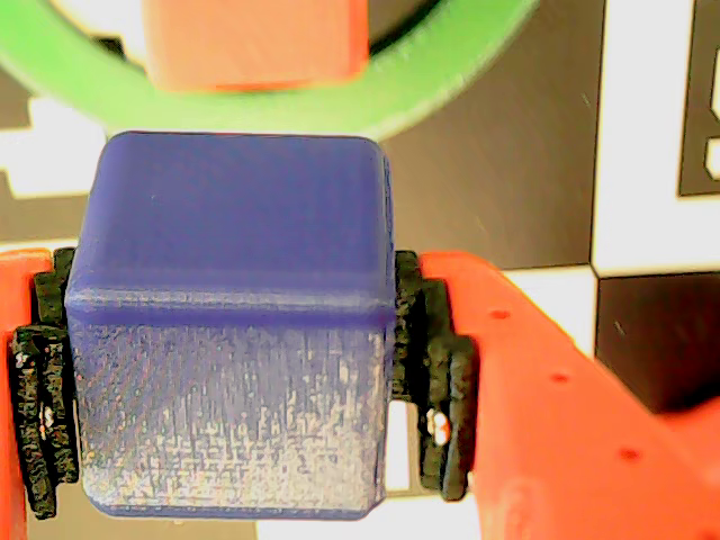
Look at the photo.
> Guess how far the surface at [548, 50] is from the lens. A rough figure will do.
Depth: 13 centimeters.
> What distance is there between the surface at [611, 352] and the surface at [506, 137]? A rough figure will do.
I get 6 centimeters.
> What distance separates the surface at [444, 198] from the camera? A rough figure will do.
Somewhere near 14 centimeters.
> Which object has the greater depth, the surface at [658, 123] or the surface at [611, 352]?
My answer is the surface at [611, 352].
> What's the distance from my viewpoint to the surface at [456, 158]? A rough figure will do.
Maybe 14 centimeters.
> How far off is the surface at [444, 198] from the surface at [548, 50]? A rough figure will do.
Straight line: 3 centimeters.
